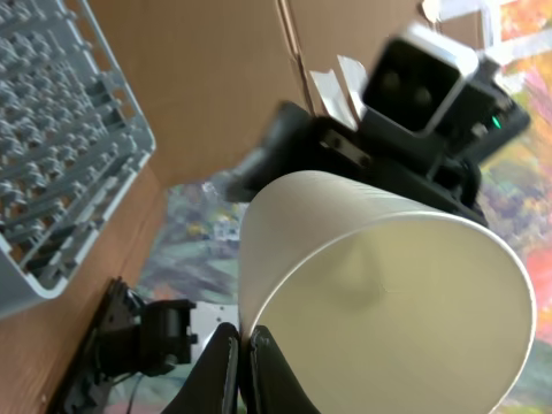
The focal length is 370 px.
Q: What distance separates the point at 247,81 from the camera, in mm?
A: ~862 mm
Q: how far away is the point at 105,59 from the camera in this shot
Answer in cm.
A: ~68.1 cm
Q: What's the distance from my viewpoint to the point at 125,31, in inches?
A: ~31.0 in
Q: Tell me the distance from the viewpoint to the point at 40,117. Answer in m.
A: ~0.529 m
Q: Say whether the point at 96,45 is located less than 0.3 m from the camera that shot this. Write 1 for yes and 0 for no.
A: 0
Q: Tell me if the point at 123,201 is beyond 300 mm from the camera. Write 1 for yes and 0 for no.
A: 1
